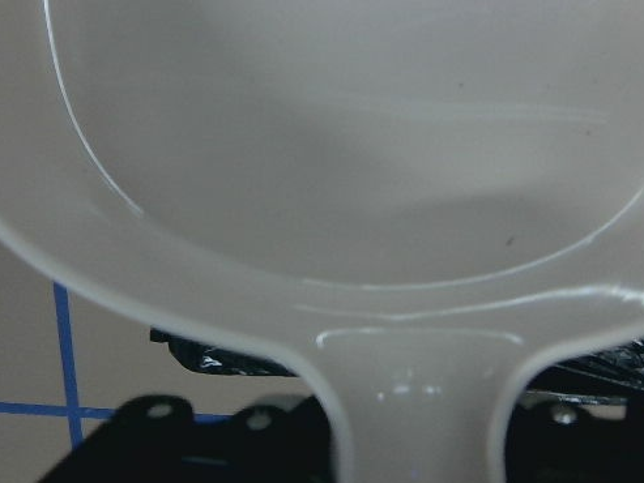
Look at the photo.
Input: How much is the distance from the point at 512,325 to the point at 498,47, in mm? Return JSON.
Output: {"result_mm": 96}
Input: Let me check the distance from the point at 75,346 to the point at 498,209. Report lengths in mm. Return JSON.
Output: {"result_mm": 398}
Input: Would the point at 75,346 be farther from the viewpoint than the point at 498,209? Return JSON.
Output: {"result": true}
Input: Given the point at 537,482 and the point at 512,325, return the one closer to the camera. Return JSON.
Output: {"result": "point at 537,482"}
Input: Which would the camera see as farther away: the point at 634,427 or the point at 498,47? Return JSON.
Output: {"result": "point at 498,47"}
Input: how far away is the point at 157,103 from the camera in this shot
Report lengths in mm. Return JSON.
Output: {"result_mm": 192}
